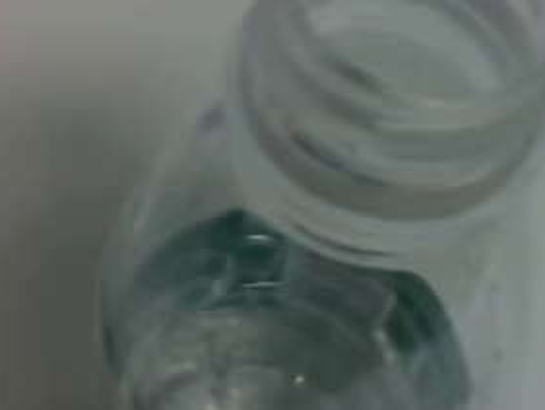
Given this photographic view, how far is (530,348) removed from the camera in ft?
0.882

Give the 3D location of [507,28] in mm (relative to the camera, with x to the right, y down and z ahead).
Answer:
(66, -50, 322)

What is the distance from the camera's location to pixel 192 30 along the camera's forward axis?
1.004 ft

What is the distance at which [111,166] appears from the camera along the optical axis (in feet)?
0.919

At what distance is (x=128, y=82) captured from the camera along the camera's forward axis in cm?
29.4

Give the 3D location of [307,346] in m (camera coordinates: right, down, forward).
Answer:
(0.007, 0.029, 0.240)

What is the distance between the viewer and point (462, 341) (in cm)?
26.8

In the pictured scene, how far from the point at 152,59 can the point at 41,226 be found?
0.055 meters

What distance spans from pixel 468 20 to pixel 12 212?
5.30 inches

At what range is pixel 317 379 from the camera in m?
0.235

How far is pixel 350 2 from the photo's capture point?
319mm

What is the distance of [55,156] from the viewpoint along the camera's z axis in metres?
0.279

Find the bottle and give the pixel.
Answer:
[346, 274]
